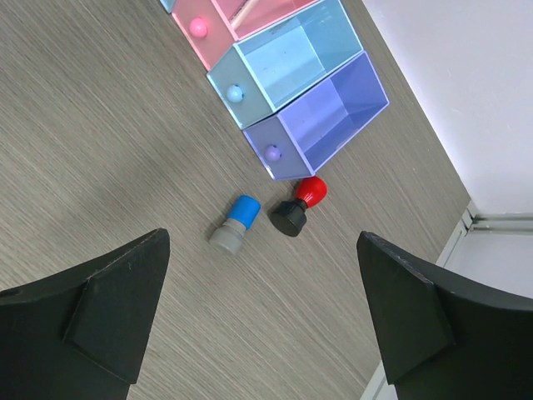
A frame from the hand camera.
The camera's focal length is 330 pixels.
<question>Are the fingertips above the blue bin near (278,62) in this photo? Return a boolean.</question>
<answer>False.</answer>
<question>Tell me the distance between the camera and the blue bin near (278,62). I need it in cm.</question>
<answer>Roughly 41.6 cm.</answer>
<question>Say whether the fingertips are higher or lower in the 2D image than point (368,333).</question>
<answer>Higher.</answer>
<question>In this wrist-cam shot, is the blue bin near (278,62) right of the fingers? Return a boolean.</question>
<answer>true</answer>
